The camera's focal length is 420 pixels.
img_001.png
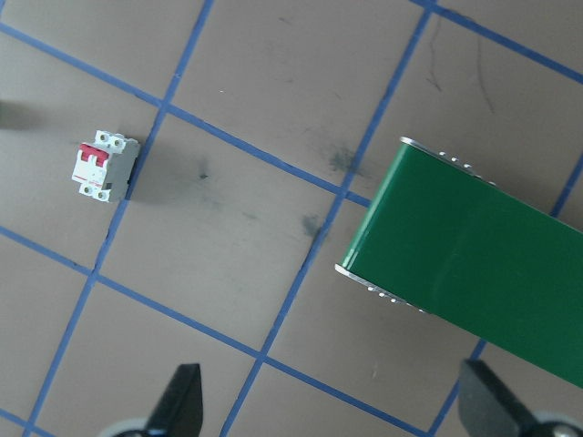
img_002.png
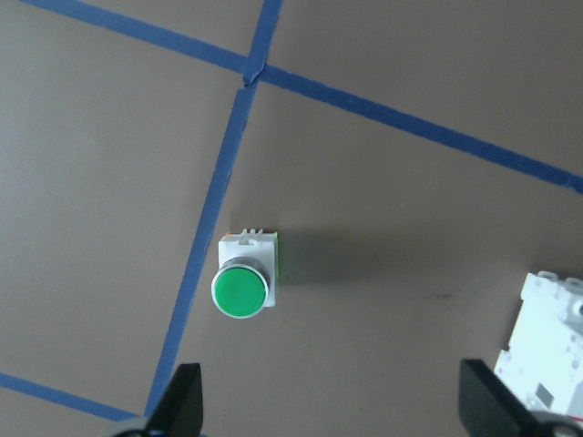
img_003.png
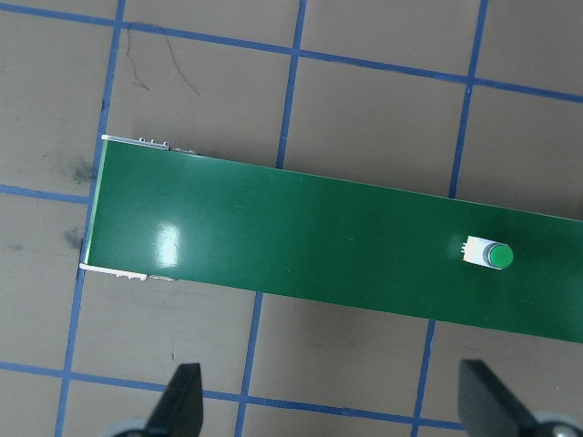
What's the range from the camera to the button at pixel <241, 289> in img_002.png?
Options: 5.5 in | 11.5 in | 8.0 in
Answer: 8.0 in
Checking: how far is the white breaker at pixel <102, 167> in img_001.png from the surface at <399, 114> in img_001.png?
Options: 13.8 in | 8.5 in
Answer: 13.8 in
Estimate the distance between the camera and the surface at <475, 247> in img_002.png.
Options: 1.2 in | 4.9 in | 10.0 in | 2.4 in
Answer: 10.0 in
